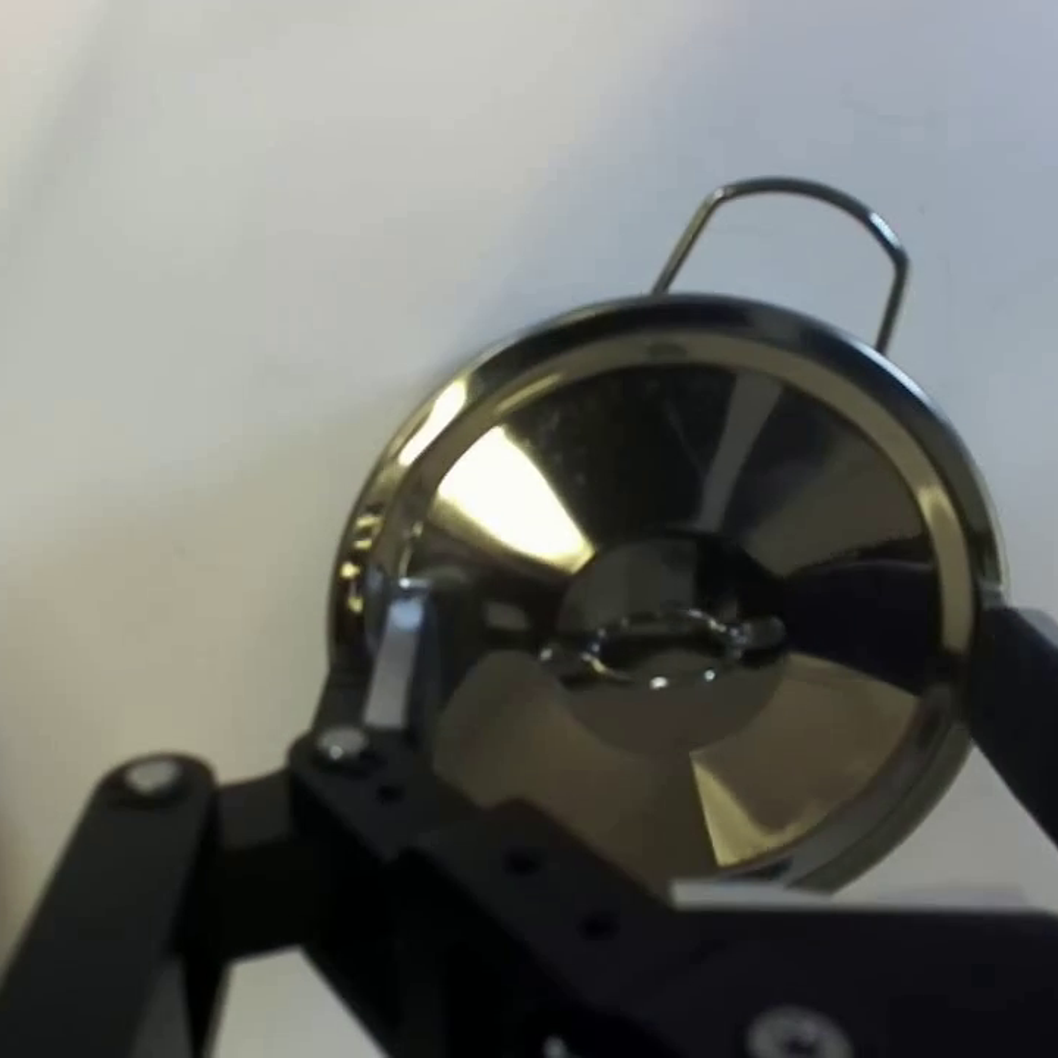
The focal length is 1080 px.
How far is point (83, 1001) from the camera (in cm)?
8.4
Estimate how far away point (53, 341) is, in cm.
21.4
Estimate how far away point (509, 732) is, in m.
0.18
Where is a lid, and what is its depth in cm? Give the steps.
Location: (686, 490)
Endpoints: (533, 330), (892, 843)
Size in pixels = √((892 - 533)² + (843 - 330)²) = 626 px
Actual size ≈ 10.6 cm
Depth = focal length · actual size / size in pixels = 1080 · 10.6 / 626 = 18.3 cm
